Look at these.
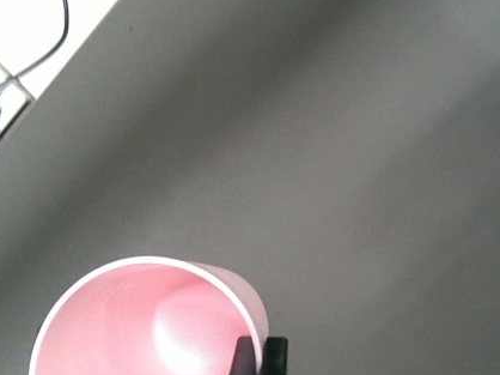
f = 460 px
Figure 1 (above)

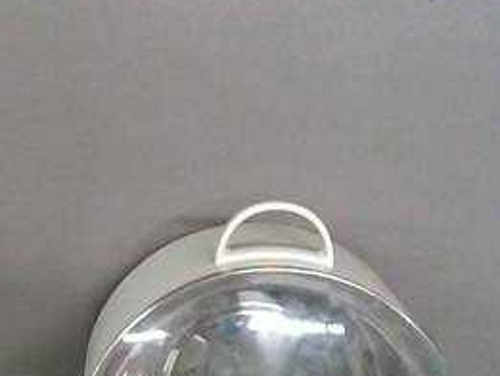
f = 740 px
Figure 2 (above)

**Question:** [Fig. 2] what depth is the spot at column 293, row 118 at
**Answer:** Close to 56.7 cm.

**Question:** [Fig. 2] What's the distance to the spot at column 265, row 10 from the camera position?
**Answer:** It's 55.3 cm away.

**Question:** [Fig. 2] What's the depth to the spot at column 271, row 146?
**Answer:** 56.8 cm.

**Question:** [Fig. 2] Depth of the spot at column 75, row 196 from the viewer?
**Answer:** Close to 55.3 cm.

